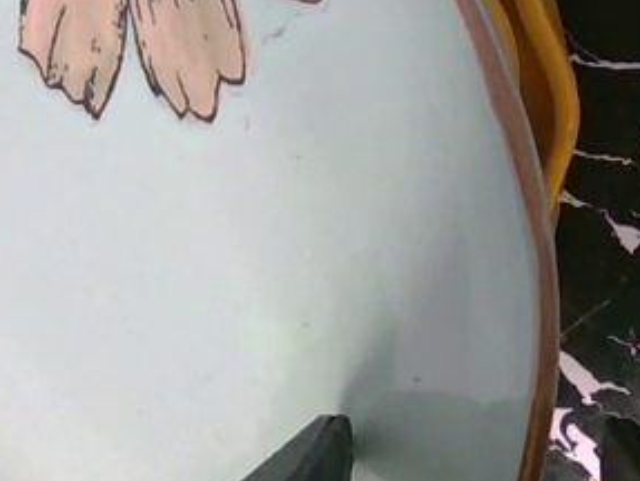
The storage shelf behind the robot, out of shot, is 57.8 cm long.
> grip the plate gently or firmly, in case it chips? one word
Gently
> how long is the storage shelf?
The storage shelf is 57.8 cm long.
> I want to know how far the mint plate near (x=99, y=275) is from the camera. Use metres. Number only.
0.191
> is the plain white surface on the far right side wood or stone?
The surface on the far right isn't plain white; it's black with white veins, like marble.
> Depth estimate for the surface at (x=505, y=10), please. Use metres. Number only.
0.147
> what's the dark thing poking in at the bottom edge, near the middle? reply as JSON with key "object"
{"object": "gripper finger"}
